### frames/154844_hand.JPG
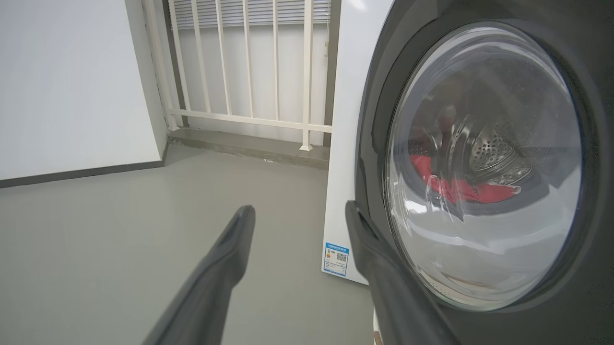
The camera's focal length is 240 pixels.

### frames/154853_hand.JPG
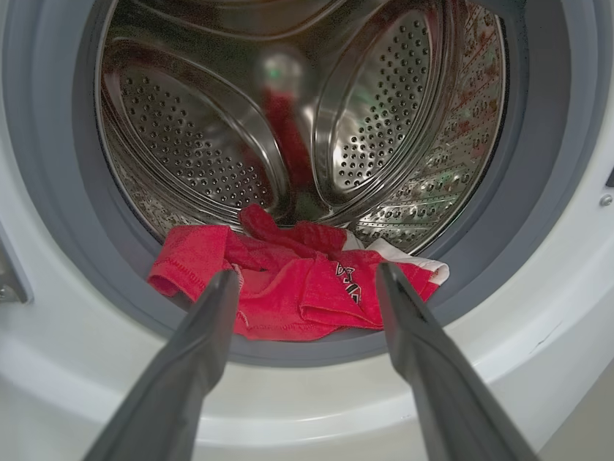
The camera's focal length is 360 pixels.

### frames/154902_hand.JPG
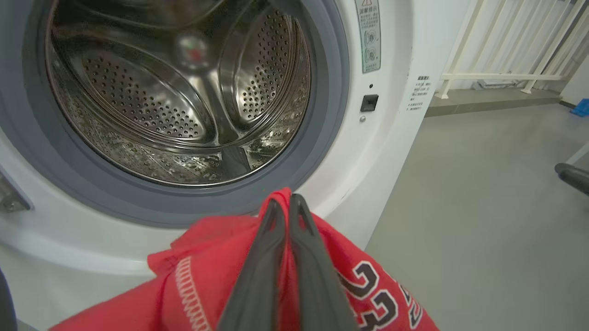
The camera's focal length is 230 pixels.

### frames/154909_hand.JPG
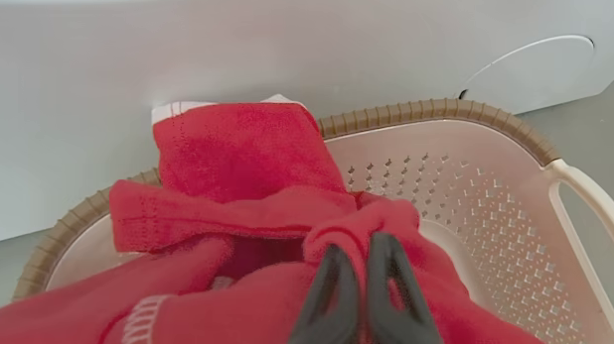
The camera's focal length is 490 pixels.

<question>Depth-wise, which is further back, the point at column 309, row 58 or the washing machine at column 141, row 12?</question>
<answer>point at column 309, row 58</answer>
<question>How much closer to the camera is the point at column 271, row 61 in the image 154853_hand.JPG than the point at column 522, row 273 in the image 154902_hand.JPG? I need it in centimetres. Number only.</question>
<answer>13.3</answer>
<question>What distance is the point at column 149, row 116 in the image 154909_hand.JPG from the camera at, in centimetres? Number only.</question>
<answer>25.6</answer>
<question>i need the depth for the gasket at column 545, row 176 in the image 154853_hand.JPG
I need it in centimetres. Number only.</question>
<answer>22.1</answer>
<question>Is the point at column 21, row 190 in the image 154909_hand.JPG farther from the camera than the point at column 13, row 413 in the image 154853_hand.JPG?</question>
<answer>Yes.</answer>
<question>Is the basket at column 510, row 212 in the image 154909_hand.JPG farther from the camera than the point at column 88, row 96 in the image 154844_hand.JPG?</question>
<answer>No.</answer>
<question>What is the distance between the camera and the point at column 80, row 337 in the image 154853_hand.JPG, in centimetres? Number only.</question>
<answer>22.3</answer>
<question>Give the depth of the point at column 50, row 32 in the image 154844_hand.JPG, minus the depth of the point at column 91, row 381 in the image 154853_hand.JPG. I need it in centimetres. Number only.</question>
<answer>73.3</answer>
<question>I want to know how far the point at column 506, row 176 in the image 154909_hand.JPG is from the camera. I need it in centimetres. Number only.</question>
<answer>26.1</answer>
